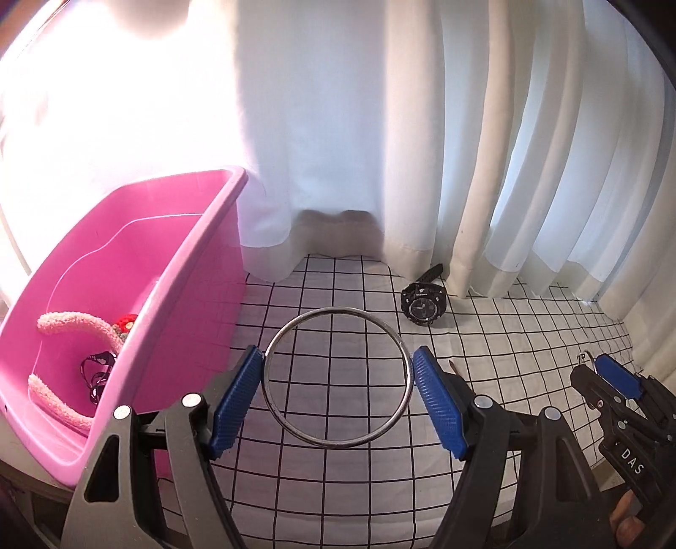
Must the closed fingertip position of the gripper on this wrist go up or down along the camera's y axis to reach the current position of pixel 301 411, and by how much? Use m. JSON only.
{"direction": "down", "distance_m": 0.110}

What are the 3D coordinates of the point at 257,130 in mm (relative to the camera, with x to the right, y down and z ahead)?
(-91, -169, 243)

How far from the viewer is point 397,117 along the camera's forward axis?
0.804 ft

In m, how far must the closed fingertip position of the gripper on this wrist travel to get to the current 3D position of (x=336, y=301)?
0.25

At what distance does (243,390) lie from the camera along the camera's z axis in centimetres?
8.6

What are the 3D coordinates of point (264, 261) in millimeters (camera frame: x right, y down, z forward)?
(-110, -32, 376)

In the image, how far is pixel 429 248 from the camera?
36.8cm

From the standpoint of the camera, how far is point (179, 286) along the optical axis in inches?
5.73

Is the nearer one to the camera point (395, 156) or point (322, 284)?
point (395, 156)

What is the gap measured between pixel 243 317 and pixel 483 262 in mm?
381

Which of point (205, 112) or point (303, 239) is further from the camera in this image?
point (303, 239)

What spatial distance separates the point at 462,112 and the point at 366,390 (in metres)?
0.38

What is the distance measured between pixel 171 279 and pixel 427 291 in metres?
0.29

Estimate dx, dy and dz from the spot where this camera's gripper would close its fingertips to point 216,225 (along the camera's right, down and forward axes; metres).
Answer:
(-0.103, -0.083, 0.067)

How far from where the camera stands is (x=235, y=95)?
0.20 meters

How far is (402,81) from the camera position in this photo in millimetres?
208

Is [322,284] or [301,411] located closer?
[301,411]

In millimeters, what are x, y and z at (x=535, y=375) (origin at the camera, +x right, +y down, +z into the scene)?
(300, 142, 293)

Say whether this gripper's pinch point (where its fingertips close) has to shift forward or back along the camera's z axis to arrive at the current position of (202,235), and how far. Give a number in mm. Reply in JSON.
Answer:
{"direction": "forward", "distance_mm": 45}

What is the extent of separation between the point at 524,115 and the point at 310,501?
54.9 centimetres

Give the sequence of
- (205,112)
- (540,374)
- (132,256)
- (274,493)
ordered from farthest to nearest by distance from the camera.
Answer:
1. (132,256)
2. (540,374)
3. (205,112)
4. (274,493)

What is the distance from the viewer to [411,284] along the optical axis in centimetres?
38.4

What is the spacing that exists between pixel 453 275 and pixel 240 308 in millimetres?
334

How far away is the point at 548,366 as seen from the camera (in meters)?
0.30

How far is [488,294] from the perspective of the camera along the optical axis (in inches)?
15.61

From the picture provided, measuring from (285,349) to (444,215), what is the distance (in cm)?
30.7

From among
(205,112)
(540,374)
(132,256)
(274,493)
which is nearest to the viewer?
(274,493)
